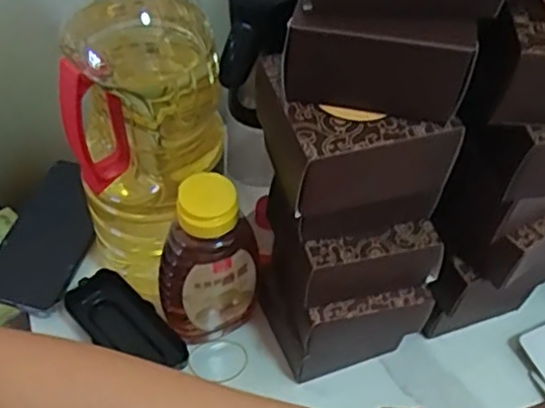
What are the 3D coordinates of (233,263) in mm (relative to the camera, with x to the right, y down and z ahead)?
(-27, 41, 435)

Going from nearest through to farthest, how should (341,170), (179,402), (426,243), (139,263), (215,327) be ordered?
(179,402) → (341,170) → (426,243) → (215,327) → (139,263)

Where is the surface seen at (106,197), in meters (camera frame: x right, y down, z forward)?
(-0.120, -0.005, 0.456)

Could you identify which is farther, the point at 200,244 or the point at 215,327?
the point at 215,327

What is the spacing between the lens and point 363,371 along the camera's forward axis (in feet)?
1.631

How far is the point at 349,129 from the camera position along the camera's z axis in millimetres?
341

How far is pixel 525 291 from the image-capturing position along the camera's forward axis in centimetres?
51.7

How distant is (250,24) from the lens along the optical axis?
41.2 cm

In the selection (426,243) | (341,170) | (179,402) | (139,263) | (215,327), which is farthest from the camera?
(139,263)

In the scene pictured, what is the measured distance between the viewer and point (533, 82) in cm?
32.7

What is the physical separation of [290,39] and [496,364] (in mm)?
321

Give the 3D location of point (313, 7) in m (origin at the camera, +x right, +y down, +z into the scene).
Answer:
(0.019, -0.096, 0.329)

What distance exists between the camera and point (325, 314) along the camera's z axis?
42.8 centimetres

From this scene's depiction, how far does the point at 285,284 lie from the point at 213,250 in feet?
0.215

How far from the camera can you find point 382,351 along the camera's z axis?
509 mm

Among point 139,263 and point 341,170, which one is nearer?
point 341,170

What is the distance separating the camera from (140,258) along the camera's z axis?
1.783 feet

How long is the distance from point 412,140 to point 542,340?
10.25 inches

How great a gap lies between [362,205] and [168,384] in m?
0.155

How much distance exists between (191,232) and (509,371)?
0.911 ft

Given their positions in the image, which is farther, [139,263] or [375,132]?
[139,263]

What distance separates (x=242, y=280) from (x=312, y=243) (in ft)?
0.246

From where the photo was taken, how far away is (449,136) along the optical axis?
0.351m
